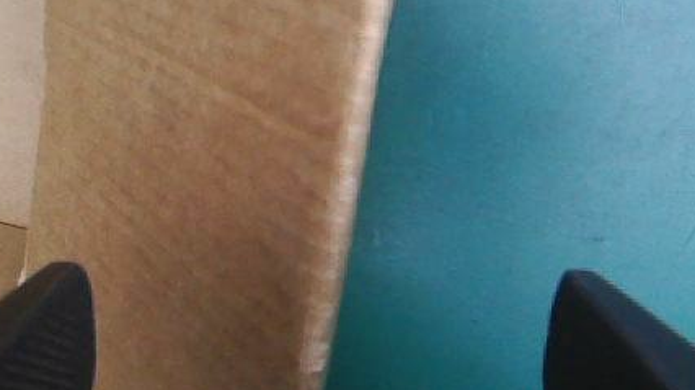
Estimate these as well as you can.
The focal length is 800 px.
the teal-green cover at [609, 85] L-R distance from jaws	Right: 7.3 cm.
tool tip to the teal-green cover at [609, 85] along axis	8.9 cm.
